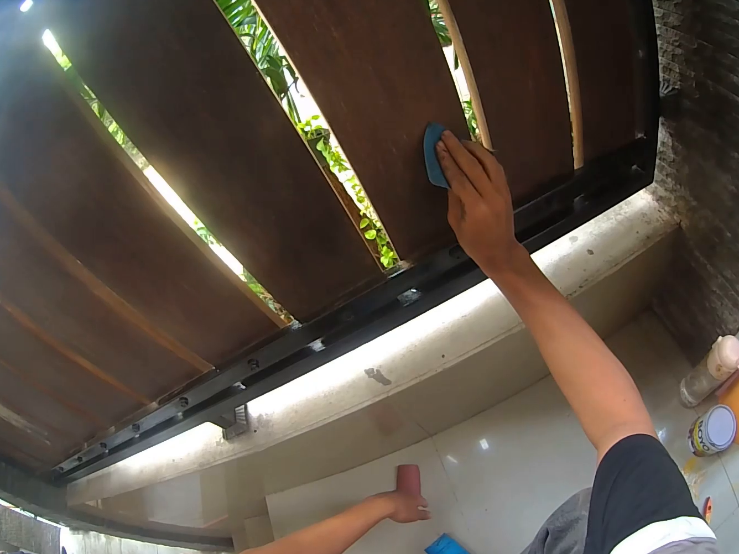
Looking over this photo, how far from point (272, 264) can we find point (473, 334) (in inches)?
13.07

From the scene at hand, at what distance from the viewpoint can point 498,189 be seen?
1.085 feet

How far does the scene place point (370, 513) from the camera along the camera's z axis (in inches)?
16.23

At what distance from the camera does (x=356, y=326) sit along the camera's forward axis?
1.632 ft

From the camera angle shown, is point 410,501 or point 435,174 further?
point 410,501

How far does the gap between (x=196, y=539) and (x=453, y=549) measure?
1.227m

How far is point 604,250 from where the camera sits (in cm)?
51.0

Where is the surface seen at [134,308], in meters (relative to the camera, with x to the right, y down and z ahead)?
(-0.304, 0.035, 0.362)

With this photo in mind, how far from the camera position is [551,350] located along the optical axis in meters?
0.308

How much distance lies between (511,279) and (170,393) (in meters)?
0.544

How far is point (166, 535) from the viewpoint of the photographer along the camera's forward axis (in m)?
0.898

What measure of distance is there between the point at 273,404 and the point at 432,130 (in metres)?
0.533

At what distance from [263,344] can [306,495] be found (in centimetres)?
52.9

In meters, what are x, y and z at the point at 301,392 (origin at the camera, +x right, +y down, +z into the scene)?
(-0.125, 0.210, 0.589)

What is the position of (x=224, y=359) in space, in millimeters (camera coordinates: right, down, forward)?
(-217, 121, 465)

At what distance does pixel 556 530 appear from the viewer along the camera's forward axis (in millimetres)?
233

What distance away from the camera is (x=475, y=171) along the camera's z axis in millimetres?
328

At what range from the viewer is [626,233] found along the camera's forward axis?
0.511 m

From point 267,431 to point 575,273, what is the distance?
61.9 centimetres
